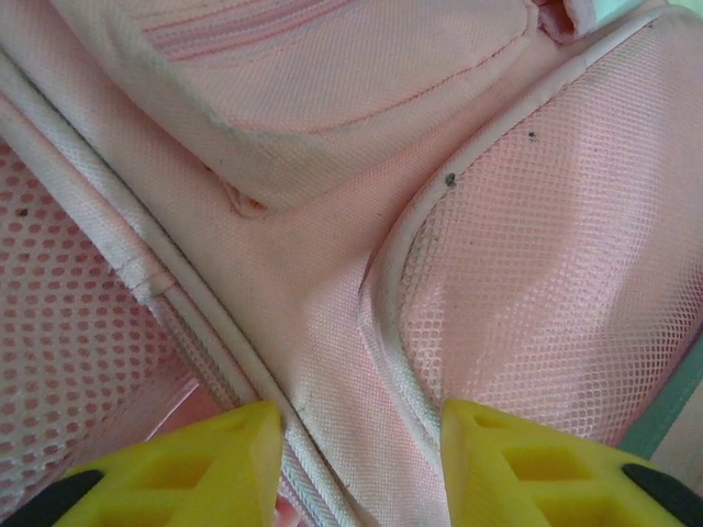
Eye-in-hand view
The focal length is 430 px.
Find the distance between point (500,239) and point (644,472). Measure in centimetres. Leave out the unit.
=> 6.1
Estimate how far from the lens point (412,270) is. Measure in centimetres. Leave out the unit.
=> 10.0
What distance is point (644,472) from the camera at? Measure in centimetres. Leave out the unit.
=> 6.2
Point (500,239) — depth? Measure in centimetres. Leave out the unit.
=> 11.0
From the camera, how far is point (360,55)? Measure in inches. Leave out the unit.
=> 4.0
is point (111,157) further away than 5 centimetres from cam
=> Yes.
